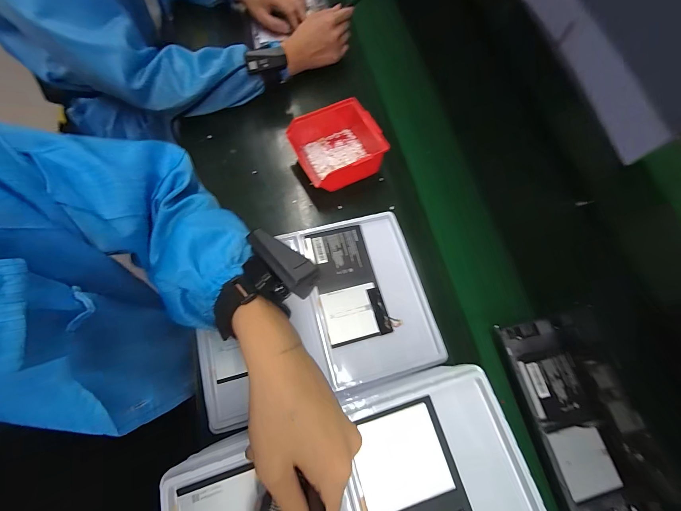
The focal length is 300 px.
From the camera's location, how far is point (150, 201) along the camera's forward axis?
0.28m

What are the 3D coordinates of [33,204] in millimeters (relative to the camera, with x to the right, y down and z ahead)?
(-206, -34, 201)

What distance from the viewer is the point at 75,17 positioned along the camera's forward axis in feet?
1.26

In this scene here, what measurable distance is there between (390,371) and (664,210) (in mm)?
981

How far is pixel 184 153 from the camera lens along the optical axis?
1.037ft

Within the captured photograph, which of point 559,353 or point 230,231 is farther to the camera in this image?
point 559,353

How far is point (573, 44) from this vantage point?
52.2 cm

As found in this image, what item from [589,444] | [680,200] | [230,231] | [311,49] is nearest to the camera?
[230,231]

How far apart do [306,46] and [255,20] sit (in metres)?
0.15

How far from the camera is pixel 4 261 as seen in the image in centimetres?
17.1

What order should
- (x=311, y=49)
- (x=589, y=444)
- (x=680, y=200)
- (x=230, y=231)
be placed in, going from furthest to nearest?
(x=680, y=200) > (x=311, y=49) > (x=589, y=444) > (x=230, y=231)

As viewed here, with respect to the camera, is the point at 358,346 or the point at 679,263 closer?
the point at 358,346

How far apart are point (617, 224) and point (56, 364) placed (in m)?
1.27

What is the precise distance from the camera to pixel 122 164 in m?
0.27

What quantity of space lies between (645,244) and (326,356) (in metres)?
1.04

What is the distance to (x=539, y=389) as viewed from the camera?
411 millimetres

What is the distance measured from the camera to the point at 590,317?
1.493 feet

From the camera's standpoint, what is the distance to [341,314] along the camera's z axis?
435 mm

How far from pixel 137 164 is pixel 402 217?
0.42 meters

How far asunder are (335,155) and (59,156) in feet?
1.23

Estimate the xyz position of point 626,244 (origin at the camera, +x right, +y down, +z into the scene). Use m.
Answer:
(0.873, -0.032, 0.915)

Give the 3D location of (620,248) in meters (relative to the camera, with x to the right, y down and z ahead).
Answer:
(0.864, -0.021, 0.924)

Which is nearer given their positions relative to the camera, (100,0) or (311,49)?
(100,0)
